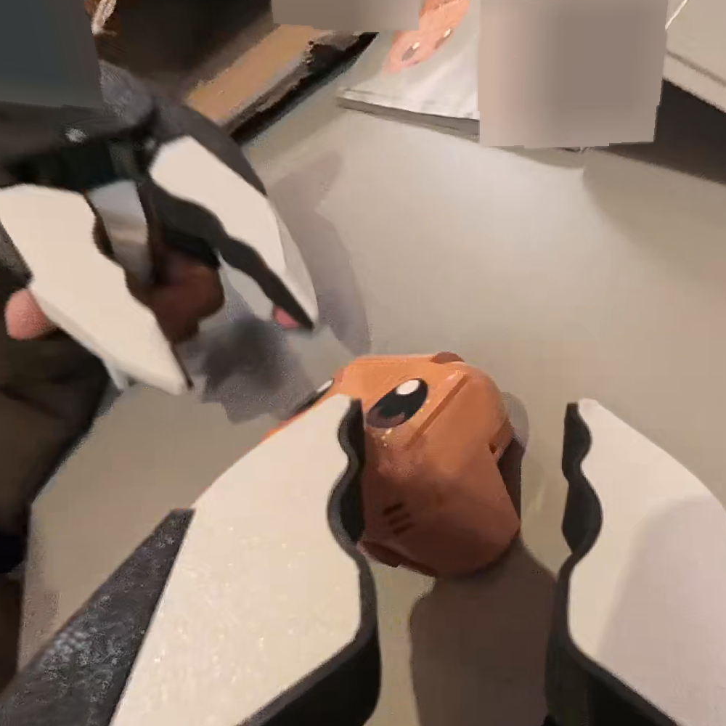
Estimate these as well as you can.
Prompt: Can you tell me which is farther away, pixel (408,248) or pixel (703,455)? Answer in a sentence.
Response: I'd go with pixel (408,248).

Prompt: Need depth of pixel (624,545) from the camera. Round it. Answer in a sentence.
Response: The camera is 3 inches from pixel (624,545).

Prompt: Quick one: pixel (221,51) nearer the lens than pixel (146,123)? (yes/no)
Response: no

